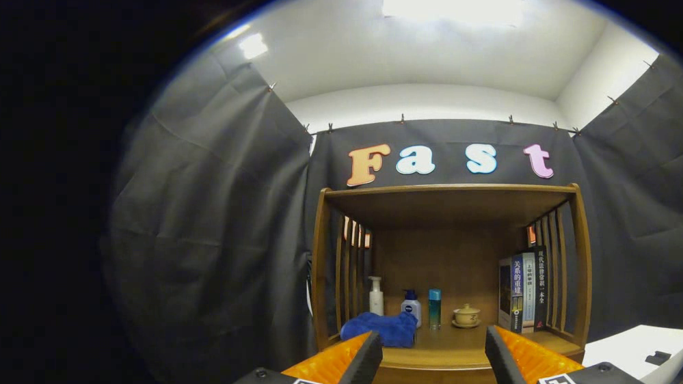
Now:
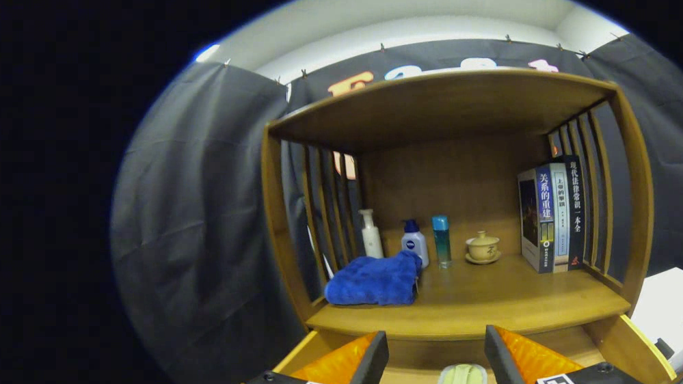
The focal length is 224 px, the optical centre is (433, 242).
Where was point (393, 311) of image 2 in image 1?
[396, 350]
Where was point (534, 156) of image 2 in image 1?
[513, 245]
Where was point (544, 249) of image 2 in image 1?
[515, 316]
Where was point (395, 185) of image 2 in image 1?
[401, 259]
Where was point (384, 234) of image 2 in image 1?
[386, 298]
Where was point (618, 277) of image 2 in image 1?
[570, 330]
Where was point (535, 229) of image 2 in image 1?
[509, 302]
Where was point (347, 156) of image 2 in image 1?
[367, 230]
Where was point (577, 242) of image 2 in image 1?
[541, 311]
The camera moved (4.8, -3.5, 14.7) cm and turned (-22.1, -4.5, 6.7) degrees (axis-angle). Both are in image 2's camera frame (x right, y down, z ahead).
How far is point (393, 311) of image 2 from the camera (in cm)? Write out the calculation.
Same point in image 1: (396, 350)
Lens distortion: too large to triangulate
Depth ≈ 36.6 cm
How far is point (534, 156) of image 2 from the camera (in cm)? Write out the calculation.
Same point in image 1: (513, 245)
Lens distortion: too large to triangulate
Depth ≈ 54.1 cm
